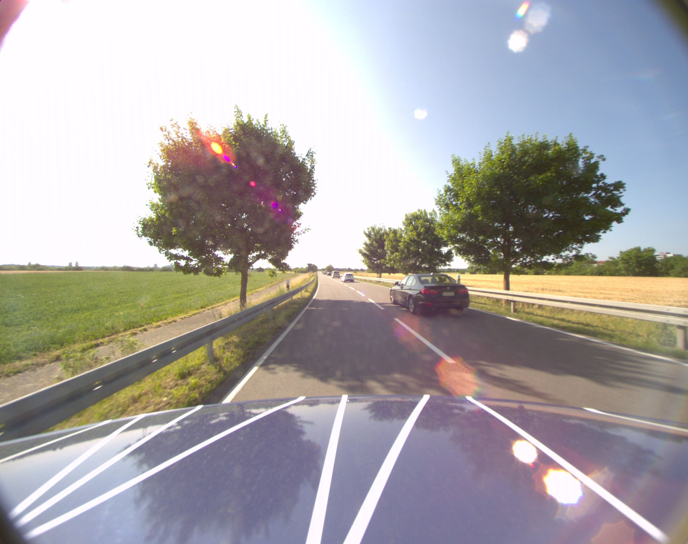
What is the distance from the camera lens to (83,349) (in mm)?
9468

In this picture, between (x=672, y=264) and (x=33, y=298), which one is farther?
(x=672, y=264)

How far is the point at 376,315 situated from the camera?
921 cm

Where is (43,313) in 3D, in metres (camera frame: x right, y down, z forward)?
(-19.00, 2.41, 15.21)

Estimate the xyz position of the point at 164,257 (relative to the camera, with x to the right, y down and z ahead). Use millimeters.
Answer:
(-8260, -769, 11064)

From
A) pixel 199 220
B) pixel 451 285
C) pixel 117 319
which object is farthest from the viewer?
pixel 117 319

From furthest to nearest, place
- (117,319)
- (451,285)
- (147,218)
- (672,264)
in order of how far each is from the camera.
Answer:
(672,264) > (117,319) > (147,218) > (451,285)

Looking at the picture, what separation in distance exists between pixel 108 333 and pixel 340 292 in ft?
45.5

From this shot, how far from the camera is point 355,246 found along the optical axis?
129 feet

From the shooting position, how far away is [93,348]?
32.1 feet

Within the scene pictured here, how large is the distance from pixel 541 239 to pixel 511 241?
1982 mm

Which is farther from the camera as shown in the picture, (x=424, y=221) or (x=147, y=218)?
(x=424, y=221)

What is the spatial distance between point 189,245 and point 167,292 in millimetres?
24000

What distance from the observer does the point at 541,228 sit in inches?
390

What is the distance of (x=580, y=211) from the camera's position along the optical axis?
10062mm

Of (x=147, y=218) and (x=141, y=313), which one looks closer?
(x=147, y=218)

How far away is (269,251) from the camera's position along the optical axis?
38.4 feet

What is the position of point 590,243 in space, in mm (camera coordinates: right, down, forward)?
(11706, -1495, 11544)

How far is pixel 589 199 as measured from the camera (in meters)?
10.4

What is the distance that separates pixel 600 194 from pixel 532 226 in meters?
3.15

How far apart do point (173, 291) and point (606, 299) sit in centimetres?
4451

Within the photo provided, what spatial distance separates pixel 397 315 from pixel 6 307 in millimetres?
27279

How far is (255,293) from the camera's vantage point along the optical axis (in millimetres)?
29934
